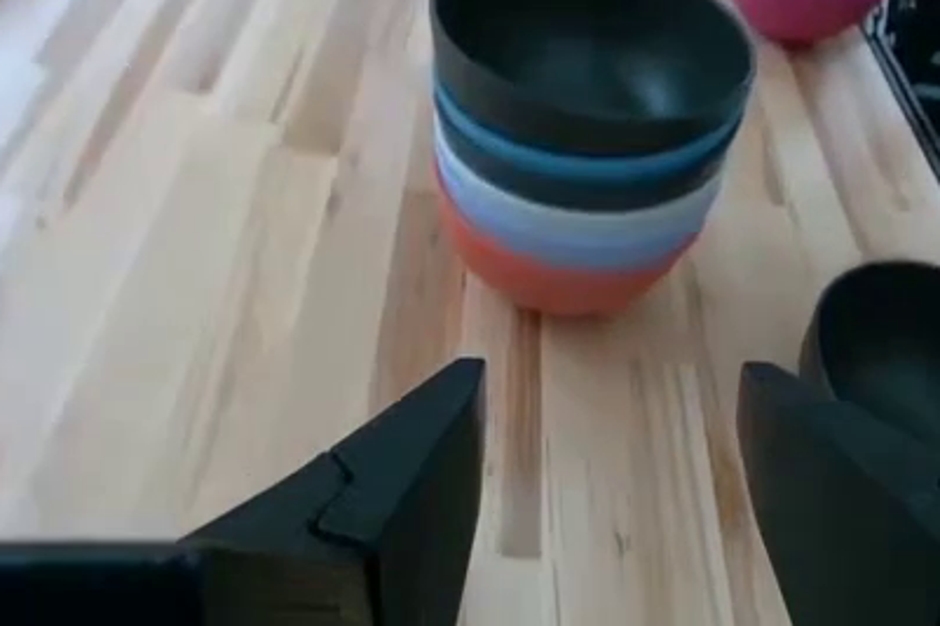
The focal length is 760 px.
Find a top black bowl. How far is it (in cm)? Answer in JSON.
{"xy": [594, 57], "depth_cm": 41.7}
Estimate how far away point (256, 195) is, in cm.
45.6
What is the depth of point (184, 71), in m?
0.52
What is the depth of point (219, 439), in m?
0.35
